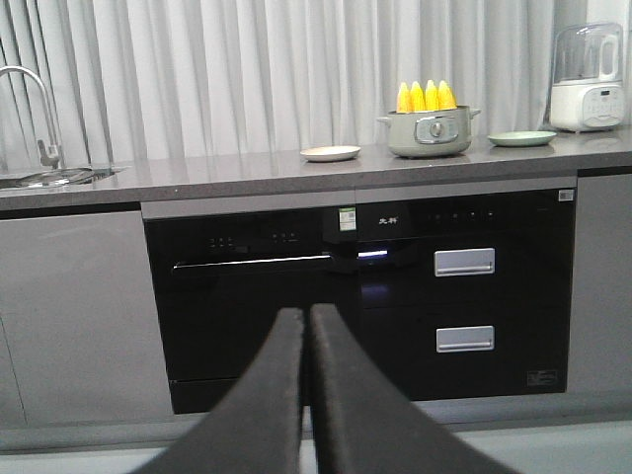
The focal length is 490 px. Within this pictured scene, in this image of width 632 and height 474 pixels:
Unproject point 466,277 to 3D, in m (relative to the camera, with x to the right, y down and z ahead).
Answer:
(0.464, 0.178, 1.375)

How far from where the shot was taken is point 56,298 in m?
1.400

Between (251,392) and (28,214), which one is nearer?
(251,392)

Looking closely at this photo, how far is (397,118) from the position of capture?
55.56 inches

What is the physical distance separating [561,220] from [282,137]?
1020mm

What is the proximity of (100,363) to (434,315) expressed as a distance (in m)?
0.987

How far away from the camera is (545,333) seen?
1.413m

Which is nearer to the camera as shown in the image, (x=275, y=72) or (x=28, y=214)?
(x=28, y=214)

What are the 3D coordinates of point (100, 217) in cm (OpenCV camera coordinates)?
(-54.6, 0.8, 133.4)

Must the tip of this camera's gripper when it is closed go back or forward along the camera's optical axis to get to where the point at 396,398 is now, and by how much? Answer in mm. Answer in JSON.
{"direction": "back", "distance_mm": 43}

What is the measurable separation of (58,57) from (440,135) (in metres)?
1.444

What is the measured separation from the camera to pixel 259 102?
1878 millimetres

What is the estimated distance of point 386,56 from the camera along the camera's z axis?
1.837 metres

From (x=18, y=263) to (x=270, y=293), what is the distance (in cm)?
70.4

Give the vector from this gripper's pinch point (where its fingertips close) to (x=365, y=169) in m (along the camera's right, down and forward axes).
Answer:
(0.176, -0.155, 1.214)

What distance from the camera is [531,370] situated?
1.446m

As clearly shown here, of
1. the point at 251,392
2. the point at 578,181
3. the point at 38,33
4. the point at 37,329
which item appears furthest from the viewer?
the point at 38,33

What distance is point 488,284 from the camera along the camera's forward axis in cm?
137.9

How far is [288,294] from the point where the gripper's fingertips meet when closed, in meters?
1.285

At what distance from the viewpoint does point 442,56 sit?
181.2cm

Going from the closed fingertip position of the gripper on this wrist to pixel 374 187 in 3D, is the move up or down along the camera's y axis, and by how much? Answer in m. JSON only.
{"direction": "up", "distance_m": 0.105}

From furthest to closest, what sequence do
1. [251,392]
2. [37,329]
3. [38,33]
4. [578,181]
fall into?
[38,33] → [37,329] → [578,181] → [251,392]

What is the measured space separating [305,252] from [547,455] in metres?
0.881

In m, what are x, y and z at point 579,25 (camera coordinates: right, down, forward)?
(0.994, -0.679, 1.758)

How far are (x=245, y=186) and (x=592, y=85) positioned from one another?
3.996ft

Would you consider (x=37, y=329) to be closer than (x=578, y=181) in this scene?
No

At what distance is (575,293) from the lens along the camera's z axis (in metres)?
1.376
